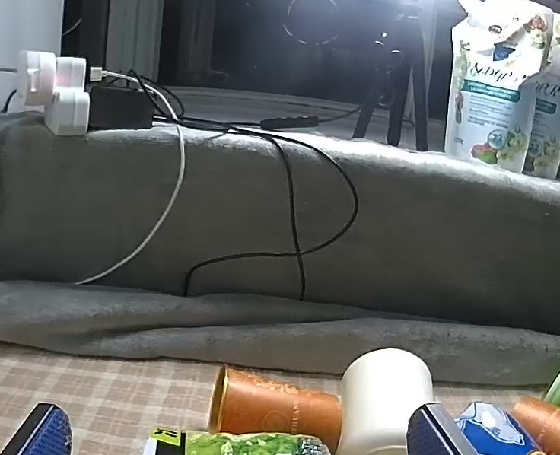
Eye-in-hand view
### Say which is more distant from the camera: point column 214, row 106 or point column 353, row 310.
Point column 214, row 106

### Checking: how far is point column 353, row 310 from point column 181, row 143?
22.2 cm

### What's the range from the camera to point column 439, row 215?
42.4 cm

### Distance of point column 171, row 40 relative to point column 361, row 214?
90.7 cm

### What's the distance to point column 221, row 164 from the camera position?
40.7 cm

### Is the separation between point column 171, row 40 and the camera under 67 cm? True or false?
False

